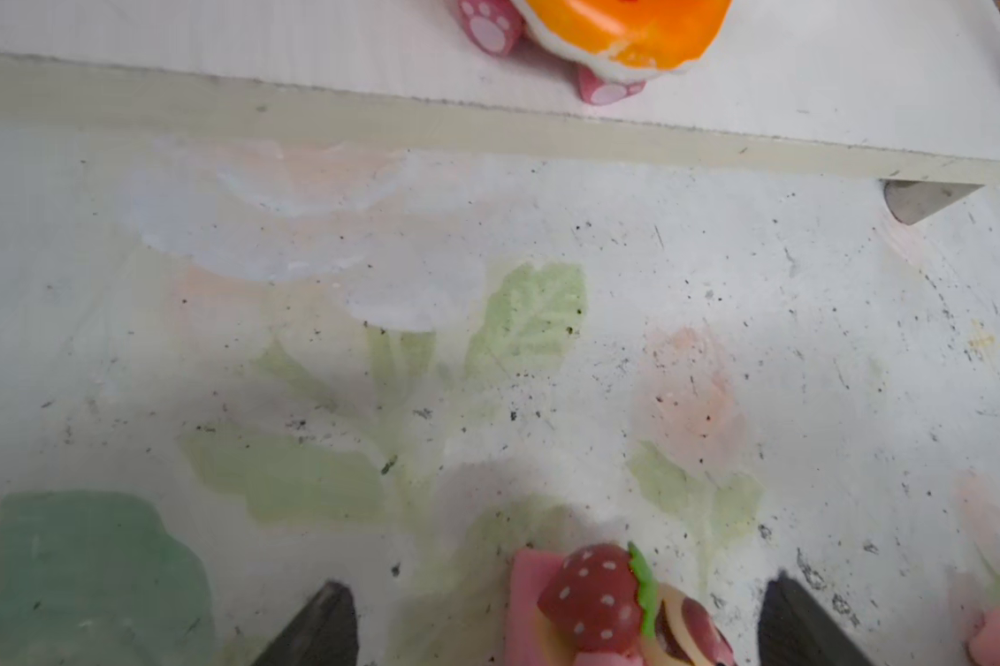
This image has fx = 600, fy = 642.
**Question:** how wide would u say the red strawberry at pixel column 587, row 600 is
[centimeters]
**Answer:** about 2 centimeters

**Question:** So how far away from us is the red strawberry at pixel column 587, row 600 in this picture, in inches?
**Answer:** about 5 inches

